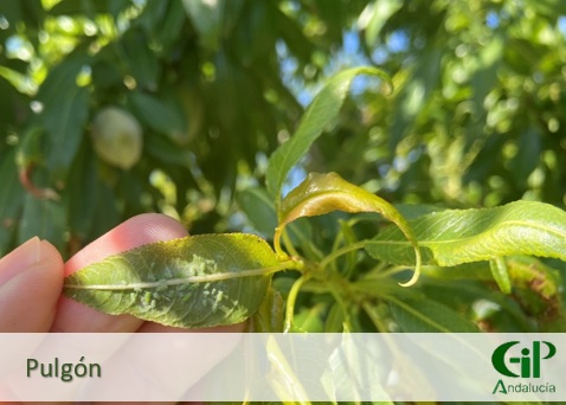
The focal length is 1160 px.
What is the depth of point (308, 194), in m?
0.376
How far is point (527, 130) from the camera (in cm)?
67.0
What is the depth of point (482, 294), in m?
0.491
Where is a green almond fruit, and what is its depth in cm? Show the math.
Pixel: (117, 137)
Edges: (105, 108), (129, 167)
Size in pixels = √((129 − 105)² + (167 − 108)²) = 64 px
Actual size ≈ 3.3 cm
Distance from the camera = focal length × actual size / size in pixels = 1160 × 3.3 / 64 = 59.8 cm
